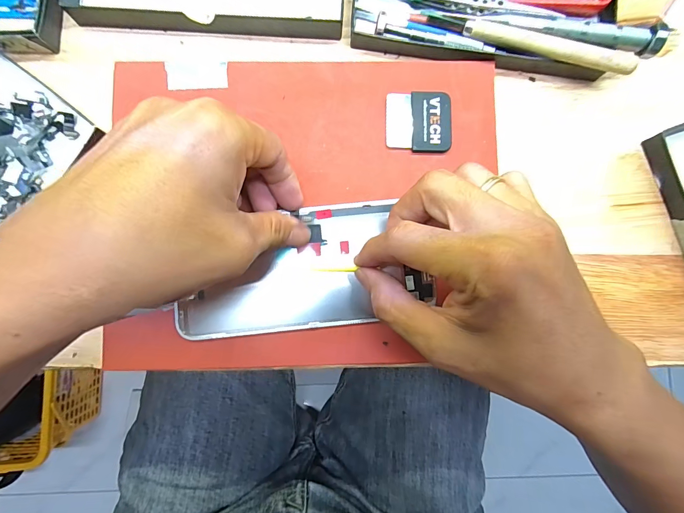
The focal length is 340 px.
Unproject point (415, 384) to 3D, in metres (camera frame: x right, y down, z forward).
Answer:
(0.073, 0.127, 0.335)

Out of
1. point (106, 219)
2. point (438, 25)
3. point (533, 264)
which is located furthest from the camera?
point (438, 25)

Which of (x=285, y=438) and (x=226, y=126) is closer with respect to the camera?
(x=226, y=126)

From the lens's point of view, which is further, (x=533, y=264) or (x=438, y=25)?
(x=438, y=25)

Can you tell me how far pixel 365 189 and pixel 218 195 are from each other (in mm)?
107

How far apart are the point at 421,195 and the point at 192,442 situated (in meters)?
0.31

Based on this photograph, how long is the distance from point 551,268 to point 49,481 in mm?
1423

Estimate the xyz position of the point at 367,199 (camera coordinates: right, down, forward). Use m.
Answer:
(0.016, -0.037, 0.214)

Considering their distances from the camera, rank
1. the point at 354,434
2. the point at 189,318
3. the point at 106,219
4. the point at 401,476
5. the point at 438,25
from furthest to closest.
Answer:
the point at 354,434 > the point at 401,476 > the point at 438,25 > the point at 189,318 > the point at 106,219

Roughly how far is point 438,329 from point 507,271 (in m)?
0.04

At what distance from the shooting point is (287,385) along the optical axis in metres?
0.40

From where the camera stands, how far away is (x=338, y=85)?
22.0 cm

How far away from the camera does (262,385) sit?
0.35 m

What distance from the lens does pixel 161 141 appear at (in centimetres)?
11.9

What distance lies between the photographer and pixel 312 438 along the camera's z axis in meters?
0.41

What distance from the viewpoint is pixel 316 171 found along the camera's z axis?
21.6cm

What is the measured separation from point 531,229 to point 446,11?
0.18 meters

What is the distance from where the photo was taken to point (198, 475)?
1.048ft

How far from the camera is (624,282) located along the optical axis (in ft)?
0.74

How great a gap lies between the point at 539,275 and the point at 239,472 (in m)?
0.35

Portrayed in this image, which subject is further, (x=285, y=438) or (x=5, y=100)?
(x=285, y=438)

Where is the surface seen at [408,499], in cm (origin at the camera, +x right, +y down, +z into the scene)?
(6.5, 23.8, 33.0)

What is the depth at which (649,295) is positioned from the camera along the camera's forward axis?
0.23 metres
